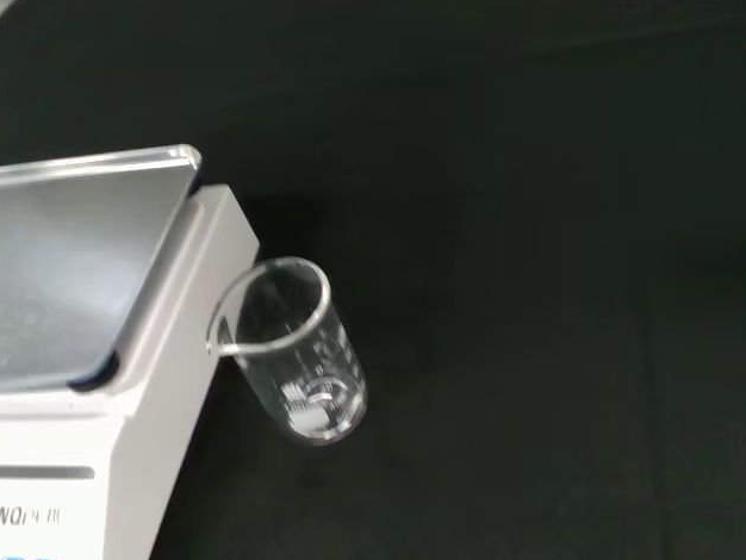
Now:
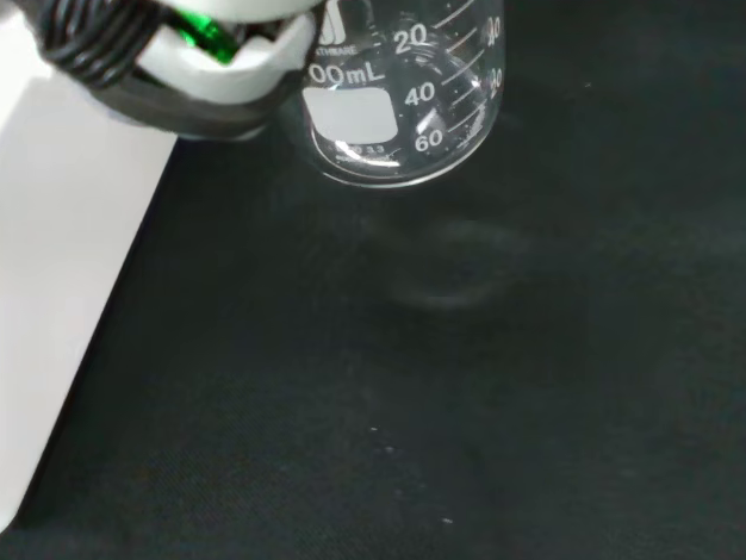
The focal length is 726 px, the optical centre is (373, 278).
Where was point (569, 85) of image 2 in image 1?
[407, 368]
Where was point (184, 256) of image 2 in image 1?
[201, 486]
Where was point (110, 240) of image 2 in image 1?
[162, 483]
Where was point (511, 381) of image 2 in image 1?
[366, 544]
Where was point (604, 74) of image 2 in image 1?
[426, 360]
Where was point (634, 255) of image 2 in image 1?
[432, 468]
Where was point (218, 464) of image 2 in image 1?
out of view
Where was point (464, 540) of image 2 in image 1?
out of view
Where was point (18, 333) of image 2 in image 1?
[120, 540]
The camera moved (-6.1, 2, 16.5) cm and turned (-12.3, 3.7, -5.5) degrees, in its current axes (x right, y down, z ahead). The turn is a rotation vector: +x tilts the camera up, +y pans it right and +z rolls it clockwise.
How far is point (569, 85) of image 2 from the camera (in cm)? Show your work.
In image 1: (407, 368)
Lens distortion: small
Without the rotation = (407, 368) rotated by (12.3, -3.7, 5.5) degrees = (359, 212)
Parallax in x = 359 - 569 = -210 px
Pixels from centre = 359 - 373 = -14 px
Depth = (focal length · move right - pixels from centre · move ahead) / parallax = (726 · (-6.1) - (-14) · 16.5) / (-210) = (-4428.6 - (-231)) / (-210) = -4197.6 / (-210) = 20.0 cm
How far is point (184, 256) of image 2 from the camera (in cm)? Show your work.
In image 1: (201, 486)
Lens distortion: small
Without the rotation = (201, 486) rotated by (12.3, -3.7, 5.5) degrees = (146, 308)
Parallax in y = 308 - 256 = 52 px
Pixels from centre = 308 - 278 = 30 px
Depth = (focal length · move down - pixels from centre · move ahead) / parallax = (726 · 2 - 30 · 16.5) / 52 = (1452 - 495) / 52 = 957 / 52 = 18.4 cm
